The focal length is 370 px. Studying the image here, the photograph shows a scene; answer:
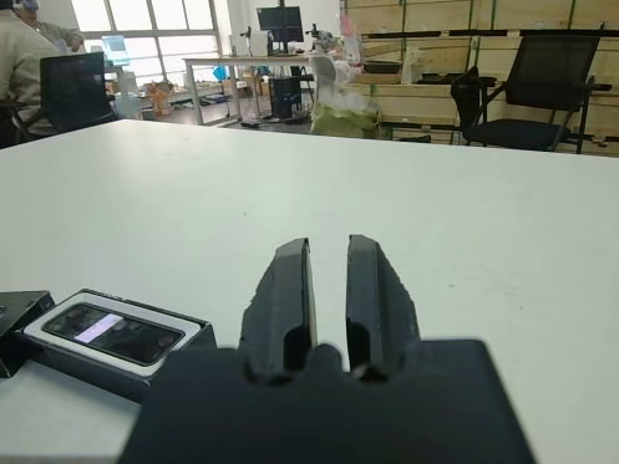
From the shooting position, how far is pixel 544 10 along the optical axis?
2298mm

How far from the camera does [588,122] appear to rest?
2343 millimetres

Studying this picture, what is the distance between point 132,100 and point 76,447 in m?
4.270

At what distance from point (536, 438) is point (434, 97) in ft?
9.256

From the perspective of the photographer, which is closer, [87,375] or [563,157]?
[87,375]

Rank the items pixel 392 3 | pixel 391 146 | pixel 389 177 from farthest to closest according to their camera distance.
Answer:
1. pixel 392 3
2. pixel 391 146
3. pixel 389 177

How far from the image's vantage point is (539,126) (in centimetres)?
205.4

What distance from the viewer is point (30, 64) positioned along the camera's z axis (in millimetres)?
2114

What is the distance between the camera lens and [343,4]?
3231mm

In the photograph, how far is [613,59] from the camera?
2.169 metres

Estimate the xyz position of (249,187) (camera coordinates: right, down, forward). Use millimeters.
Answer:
(-78, -58, 497)

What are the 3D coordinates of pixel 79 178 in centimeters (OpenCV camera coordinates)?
(-33.4, -7.7, 56.8)

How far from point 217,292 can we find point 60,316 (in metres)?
0.097

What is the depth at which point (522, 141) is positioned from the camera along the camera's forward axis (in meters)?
1.911

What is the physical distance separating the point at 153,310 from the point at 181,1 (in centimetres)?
569.1

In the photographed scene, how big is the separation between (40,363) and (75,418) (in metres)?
0.059

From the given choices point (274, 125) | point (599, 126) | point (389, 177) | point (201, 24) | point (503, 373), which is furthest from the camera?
point (201, 24)

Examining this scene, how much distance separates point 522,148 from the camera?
192.1cm

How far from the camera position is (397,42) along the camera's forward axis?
10.098 ft

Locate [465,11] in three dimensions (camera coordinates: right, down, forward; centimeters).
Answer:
(112.1, -158.2, 271.0)

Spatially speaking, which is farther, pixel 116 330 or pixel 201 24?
pixel 201 24

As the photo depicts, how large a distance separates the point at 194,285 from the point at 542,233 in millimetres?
312

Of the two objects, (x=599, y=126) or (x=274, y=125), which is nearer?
(x=599, y=126)
